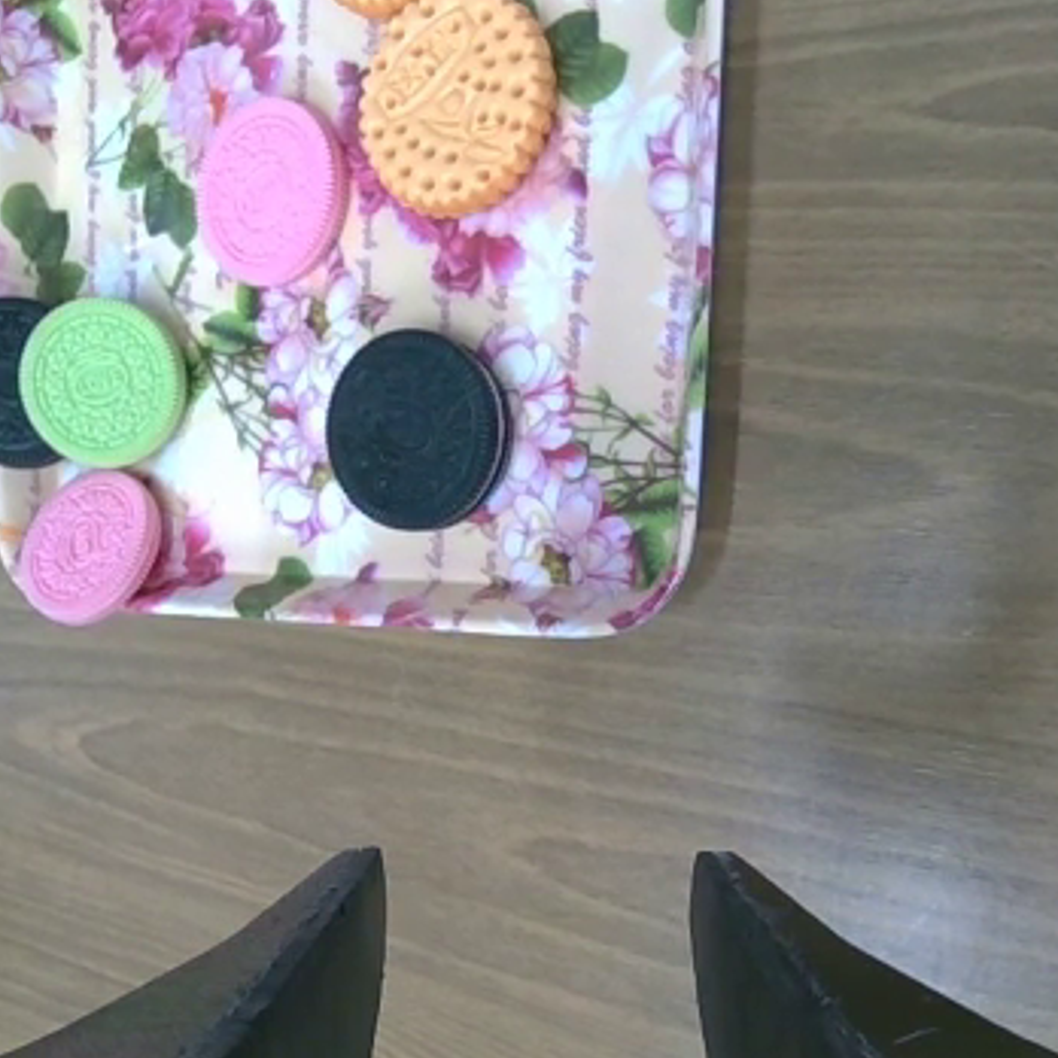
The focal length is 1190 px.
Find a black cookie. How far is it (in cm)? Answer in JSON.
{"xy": [421, 418], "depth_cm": 27.5}
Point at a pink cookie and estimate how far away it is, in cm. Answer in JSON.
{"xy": [272, 168], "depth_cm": 29.3}
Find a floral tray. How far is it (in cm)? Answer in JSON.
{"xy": [117, 68], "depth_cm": 32.2}
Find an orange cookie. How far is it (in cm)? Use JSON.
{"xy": [460, 92], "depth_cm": 26.2}
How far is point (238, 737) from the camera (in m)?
0.331
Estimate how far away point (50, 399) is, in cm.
31.7
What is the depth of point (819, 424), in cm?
24.9
